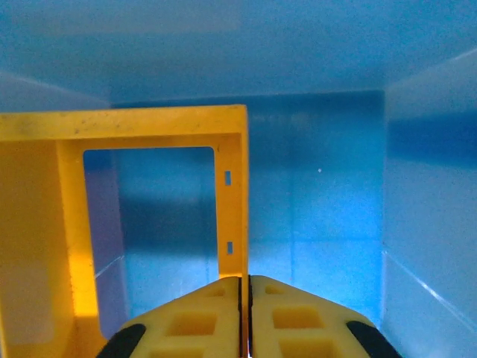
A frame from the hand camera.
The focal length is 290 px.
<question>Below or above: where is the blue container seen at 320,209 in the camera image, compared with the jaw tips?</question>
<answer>above</answer>
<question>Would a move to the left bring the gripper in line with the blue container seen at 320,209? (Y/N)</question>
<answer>N</answer>
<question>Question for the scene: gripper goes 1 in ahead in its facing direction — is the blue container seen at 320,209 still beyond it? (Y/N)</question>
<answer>Y</answer>
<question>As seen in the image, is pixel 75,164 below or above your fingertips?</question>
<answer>above</answer>
